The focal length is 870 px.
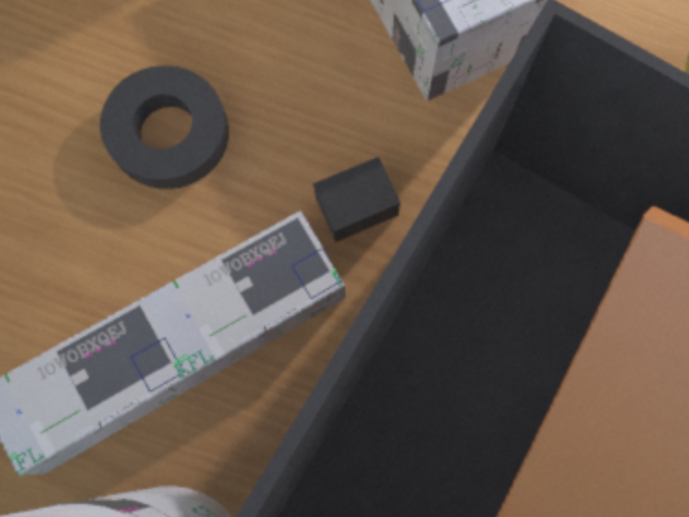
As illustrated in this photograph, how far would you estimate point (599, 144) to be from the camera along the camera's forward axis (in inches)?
16.66

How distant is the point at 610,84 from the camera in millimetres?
366

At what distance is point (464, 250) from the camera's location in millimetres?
493

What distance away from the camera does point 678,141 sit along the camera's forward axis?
0.376 meters

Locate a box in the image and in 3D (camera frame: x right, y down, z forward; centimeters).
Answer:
(159, 346), at (-9.0, 4.3, 44.9)

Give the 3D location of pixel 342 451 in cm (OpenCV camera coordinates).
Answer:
(0.1, 10.2, 47.2)

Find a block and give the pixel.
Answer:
(357, 198)

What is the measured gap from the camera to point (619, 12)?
1.728 ft

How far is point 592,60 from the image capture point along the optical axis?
35.8 cm

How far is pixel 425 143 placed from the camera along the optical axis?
511 mm

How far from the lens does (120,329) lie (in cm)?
45.2
